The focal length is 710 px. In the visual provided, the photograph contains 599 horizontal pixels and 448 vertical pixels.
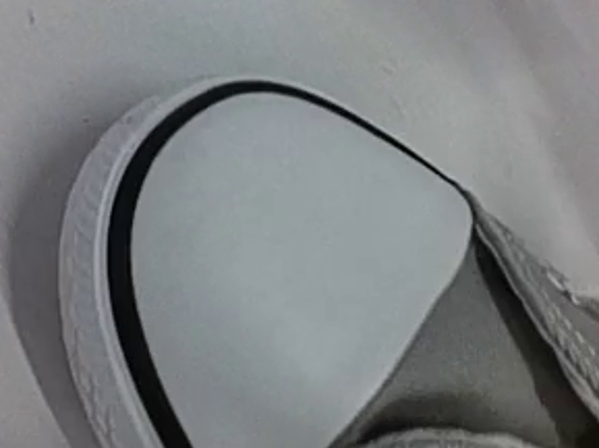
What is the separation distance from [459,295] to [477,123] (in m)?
0.09

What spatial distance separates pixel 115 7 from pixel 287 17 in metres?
0.04

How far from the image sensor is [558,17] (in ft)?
0.74

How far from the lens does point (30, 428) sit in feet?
0.40

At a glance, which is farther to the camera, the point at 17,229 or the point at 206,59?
the point at 206,59

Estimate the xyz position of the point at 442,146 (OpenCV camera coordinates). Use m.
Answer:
(0.038, -0.020, 0.184)

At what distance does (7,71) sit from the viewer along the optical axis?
0.465ft

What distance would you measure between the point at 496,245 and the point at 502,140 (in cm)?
8.2

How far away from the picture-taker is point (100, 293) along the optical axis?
107 millimetres

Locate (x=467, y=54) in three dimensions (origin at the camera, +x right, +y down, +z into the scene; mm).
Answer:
(49, -50, 200)

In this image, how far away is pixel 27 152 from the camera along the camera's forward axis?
13.8 centimetres

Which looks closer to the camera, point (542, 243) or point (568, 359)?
point (568, 359)

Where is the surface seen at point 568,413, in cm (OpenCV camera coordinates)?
(4.5, 3.3, 11.1)

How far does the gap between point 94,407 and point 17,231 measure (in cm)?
4.1

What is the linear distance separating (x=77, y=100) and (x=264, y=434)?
0.08 m

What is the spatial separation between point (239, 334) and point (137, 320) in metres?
0.02

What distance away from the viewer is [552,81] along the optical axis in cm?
21.2

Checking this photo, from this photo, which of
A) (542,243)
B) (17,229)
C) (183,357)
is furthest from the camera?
(542,243)

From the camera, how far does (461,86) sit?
0.20m

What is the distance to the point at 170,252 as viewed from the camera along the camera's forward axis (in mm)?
109

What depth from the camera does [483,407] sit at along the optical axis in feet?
0.36

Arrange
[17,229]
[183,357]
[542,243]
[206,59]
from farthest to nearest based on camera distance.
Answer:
[542,243] > [206,59] > [17,229] > [183,357]

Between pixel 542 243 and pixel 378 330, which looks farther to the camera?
pixel 542 243
